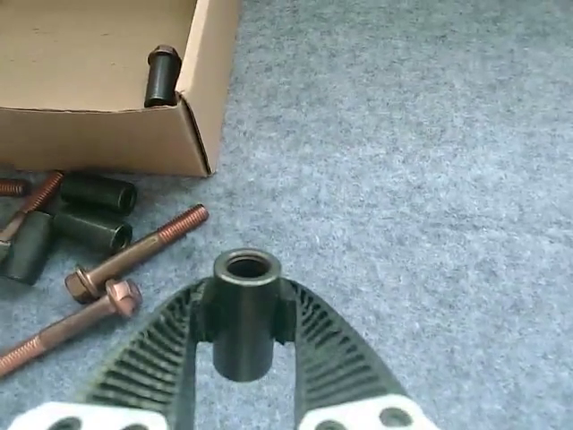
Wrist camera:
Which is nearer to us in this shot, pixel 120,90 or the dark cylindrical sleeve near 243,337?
the dark cylindrical sleeve near 243,337
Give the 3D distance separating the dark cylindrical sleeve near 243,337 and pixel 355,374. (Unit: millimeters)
38 mm
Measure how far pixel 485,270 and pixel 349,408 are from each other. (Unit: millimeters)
154 mm
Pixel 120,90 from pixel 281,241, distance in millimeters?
143 mm
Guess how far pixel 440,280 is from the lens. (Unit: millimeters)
199 mm
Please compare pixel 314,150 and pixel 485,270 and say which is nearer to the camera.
pixel 485,270
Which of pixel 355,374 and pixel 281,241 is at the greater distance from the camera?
pixel 281,241
